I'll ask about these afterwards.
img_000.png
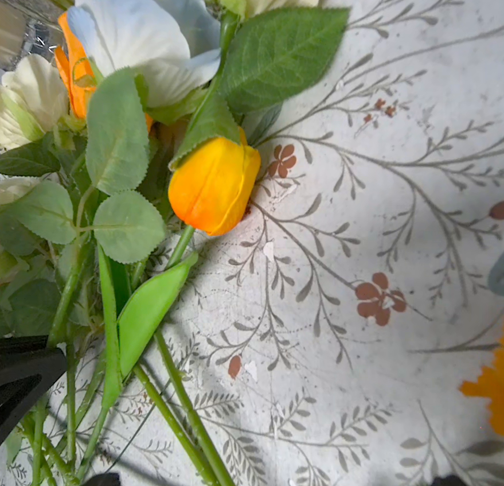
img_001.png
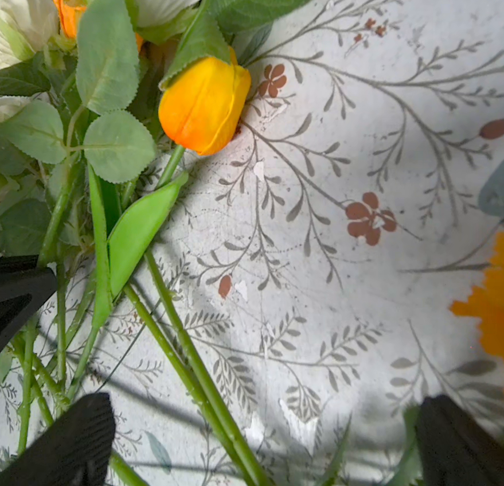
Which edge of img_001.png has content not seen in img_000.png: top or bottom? Bottom
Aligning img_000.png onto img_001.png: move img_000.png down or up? Up
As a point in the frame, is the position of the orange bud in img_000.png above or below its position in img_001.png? Below
